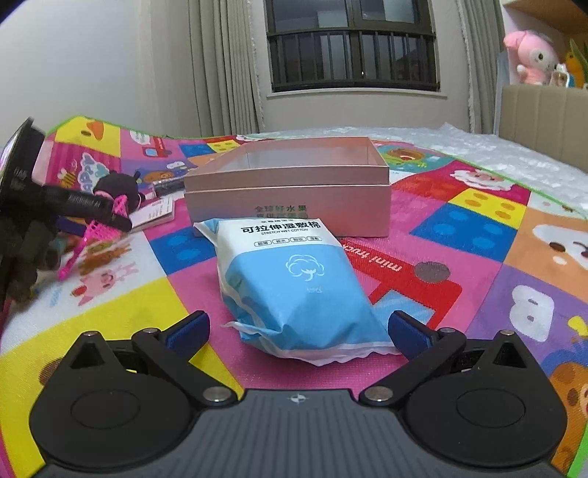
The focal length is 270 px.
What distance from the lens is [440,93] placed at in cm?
174.5

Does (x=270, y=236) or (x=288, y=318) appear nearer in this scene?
(x=288, y=318)

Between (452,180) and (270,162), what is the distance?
0.297 metres

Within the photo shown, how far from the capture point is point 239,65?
1751mm

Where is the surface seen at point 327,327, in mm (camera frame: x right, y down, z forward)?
(12, 32, 105)

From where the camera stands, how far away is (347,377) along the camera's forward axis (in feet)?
0.366

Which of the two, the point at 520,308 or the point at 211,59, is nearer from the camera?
the point at 520,308

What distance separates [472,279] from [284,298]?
14.1 centimetres

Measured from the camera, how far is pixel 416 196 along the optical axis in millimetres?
326

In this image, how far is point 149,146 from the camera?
67.4 centimetres

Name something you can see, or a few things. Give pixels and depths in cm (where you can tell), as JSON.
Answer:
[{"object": "pink box", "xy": [290, 191], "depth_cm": 23.9}, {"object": "scoop", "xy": [99, 228]}]

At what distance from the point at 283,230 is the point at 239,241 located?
0.072ft

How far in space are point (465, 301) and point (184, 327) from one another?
15.8cm

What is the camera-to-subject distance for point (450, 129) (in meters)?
1.051

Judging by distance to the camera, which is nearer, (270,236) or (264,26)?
(270,236)

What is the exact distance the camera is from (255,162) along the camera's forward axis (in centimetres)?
42.2

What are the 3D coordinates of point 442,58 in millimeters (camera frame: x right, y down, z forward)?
(1181, -1534, 1598)

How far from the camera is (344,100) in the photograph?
6.270 ft
